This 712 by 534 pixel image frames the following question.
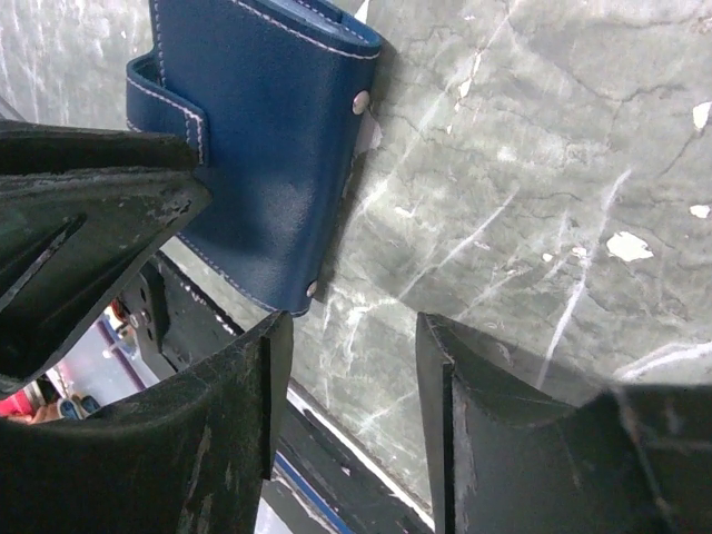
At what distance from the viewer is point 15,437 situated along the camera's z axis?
1.59 inches

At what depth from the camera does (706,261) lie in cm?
9.1

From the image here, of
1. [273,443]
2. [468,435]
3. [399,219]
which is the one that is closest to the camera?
[468,435]

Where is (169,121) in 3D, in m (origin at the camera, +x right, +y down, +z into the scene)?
(-0.063, -0.049, 0.164)

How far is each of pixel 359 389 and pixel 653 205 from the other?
13.1 centimetres

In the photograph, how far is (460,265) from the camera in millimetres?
134

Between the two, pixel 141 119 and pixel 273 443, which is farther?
pixel 141 119

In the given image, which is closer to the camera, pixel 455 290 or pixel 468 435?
pixel 468 435

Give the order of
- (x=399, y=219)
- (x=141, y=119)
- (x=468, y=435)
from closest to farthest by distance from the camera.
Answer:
1. (x=468, y=435)
2. (x=399, y=219)
3. (x=141, y=119)

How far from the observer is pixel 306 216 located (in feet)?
0.50

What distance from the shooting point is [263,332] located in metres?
0.13

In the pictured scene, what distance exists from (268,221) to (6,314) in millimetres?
81

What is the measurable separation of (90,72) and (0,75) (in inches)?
8.22

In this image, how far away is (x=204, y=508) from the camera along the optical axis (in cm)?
7.4

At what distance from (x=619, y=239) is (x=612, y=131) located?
0.02m

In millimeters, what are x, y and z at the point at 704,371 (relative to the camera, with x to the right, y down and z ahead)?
(73, 22, 98)

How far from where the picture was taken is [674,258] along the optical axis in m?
0.10

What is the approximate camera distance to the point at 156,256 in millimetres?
297

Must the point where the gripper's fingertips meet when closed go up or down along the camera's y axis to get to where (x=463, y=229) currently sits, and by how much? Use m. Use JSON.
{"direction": "up", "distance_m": 0.028}

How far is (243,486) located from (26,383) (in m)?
0.09

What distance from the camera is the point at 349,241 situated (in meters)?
0.17

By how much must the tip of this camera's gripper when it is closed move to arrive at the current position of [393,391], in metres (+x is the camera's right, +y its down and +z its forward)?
(0.014, 0.028, 0.028)

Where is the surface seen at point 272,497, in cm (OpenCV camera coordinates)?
(-5.0, 13.8, 28.9)

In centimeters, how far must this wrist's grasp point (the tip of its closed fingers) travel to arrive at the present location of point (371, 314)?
2.2

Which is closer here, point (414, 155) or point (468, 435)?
point (468, 435)

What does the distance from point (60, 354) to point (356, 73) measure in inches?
4.79

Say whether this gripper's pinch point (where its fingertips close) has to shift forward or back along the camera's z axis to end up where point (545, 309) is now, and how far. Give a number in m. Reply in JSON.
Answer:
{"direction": "back", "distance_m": 0.030}
